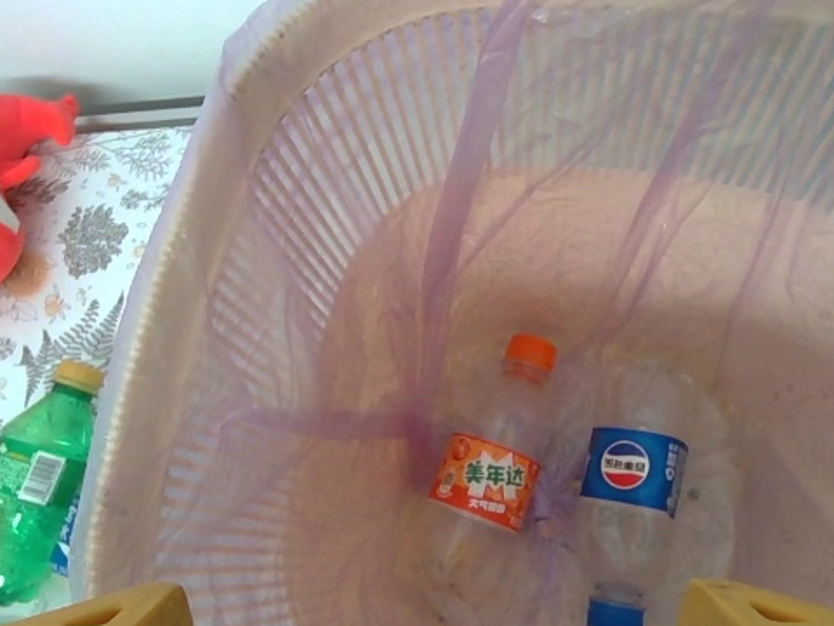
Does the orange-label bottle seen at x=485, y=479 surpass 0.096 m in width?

No.

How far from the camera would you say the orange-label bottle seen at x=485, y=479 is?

38.1 cm.

